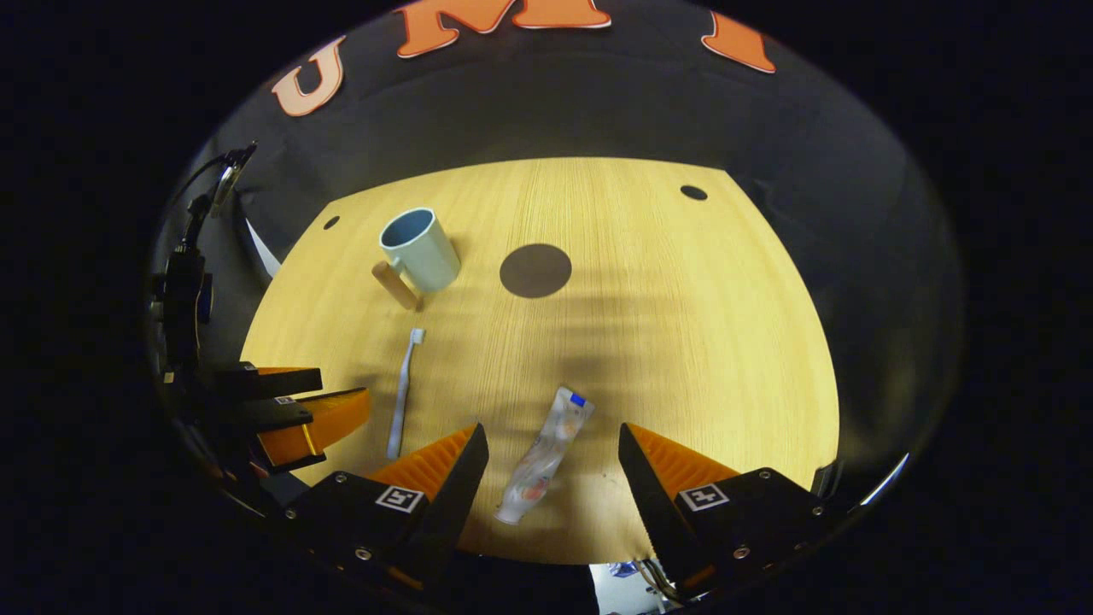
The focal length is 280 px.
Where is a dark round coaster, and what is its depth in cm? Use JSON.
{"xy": [536, 267], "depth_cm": 30.1}
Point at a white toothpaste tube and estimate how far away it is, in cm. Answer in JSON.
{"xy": [552, 453], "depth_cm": 18.8}
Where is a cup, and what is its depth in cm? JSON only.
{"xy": [415, 244], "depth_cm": 23.2}
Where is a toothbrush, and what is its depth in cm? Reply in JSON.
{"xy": [419, 331], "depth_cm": 27.3}
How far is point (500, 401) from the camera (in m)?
0.235
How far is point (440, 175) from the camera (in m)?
0.471
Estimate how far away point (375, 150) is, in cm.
39.9
